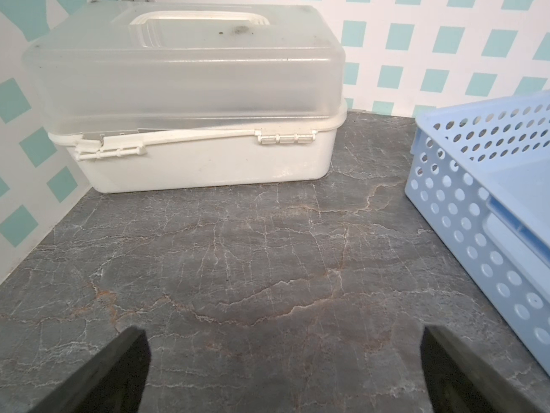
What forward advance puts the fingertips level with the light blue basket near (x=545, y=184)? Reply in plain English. Still 207 mm.
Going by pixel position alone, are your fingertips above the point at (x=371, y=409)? Yes.
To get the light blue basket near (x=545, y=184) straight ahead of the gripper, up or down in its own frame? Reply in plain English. You'd move down.
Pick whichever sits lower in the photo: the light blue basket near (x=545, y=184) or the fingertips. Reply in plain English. In the photo, the fingertips appear lower than the light blue basket near (x=545, y=184).
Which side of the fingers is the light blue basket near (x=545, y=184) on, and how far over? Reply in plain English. Around 284 mm to the right.
